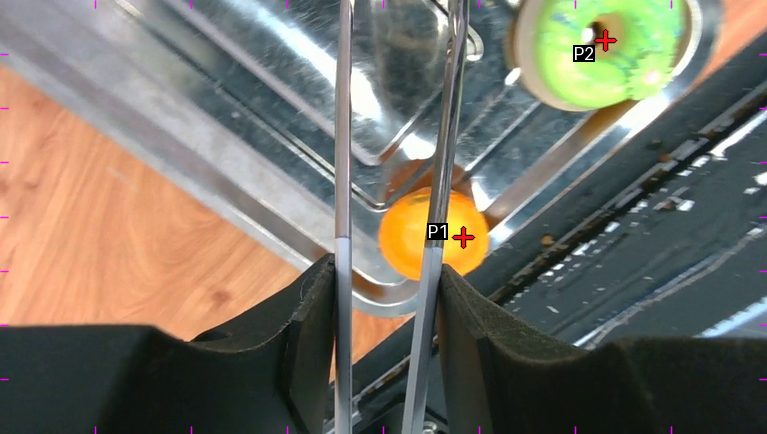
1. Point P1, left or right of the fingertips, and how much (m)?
My estimate is 0.041 metres to the right.
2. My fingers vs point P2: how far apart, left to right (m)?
0.097 metres to the right.
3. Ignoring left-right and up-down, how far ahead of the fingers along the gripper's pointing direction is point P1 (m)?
0.055 metres or so.
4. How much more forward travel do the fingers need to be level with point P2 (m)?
Estimated 0.096 metres.
